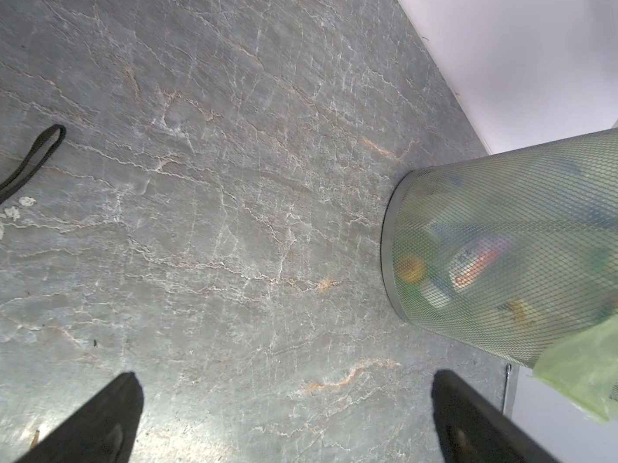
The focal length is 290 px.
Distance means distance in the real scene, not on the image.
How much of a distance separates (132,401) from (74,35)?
0.688 feet

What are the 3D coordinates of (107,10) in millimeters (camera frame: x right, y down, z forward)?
(-136, -140, 182)

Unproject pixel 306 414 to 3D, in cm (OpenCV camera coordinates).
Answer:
(-0.4, 17.9, 31.2)

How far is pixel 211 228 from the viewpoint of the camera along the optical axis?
0.774 feet

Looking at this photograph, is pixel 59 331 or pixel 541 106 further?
pixel 541 106

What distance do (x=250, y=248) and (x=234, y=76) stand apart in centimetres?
14.1

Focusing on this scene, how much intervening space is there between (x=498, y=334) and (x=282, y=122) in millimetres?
283

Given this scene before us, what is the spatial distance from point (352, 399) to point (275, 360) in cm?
13.1

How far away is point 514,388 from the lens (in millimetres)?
737

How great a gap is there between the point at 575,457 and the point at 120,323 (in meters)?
0.888

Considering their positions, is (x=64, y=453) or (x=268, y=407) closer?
(x=64, y=453)

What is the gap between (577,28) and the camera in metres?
0.415

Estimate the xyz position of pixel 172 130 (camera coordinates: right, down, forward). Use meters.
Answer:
(-0.104, -0.073, 0.213)

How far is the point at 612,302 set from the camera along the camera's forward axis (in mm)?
232

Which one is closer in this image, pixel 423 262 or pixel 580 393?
pixel 580 393

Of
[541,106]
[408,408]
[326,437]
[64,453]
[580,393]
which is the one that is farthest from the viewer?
[541,106]

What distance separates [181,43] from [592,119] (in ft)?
2.131

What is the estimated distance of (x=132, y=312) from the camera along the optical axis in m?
0.199

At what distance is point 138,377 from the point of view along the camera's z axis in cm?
20.4

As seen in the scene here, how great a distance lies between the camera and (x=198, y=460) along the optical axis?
236mm

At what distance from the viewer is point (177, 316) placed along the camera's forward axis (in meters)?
0.220

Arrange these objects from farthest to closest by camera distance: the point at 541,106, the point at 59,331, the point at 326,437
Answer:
1. the point at 541,106
2. the point at 326,437
3. the point at 59,331

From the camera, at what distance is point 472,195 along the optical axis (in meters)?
0.328
